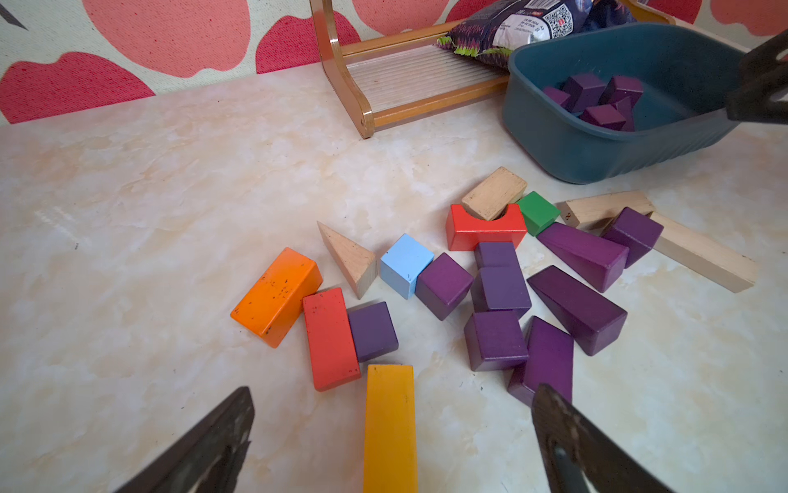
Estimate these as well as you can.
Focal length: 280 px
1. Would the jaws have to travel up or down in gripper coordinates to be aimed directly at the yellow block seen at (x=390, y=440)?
Down.
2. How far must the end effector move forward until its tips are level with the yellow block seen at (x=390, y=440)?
Approximately 28 millimetres.
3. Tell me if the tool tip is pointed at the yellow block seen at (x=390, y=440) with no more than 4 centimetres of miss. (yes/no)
No.
